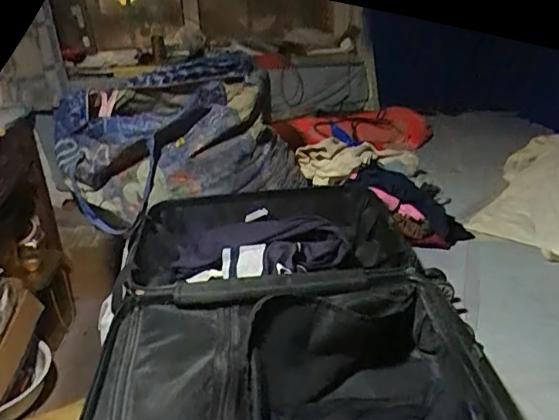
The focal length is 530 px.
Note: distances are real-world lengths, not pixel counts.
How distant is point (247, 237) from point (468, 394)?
1.751 feet

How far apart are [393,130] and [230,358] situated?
1071 mm

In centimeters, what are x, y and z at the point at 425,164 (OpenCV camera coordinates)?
(42.8, -13.2, 155.8)

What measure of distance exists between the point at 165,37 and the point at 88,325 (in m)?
1.159

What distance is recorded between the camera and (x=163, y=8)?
221.3cm

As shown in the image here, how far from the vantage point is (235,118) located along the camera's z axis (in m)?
1.161

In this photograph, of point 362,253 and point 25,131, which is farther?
point 25,131

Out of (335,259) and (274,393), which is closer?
(274,393)

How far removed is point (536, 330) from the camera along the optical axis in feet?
3.089

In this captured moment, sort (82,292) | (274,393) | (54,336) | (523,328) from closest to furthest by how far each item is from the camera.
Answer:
(274,393) < (523,328) < (54,336) < (82,292)

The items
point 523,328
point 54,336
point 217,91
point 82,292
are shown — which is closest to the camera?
point 523,328

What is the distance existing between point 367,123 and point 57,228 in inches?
53.60

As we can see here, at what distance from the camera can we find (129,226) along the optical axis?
3.896ft

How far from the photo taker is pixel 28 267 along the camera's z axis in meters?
1.933

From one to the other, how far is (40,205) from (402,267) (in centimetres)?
168.6

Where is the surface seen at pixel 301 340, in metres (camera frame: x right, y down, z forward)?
(0.032, 0.187, 0.762)

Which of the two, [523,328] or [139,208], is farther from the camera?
[139,208]

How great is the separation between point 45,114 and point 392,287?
1.645 m

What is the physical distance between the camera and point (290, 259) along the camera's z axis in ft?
3.083

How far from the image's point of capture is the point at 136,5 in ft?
7.585

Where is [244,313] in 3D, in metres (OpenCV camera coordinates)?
(-0.055, 0.160, 0.829)

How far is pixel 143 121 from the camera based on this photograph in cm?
110.7

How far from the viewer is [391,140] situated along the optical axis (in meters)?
1.654
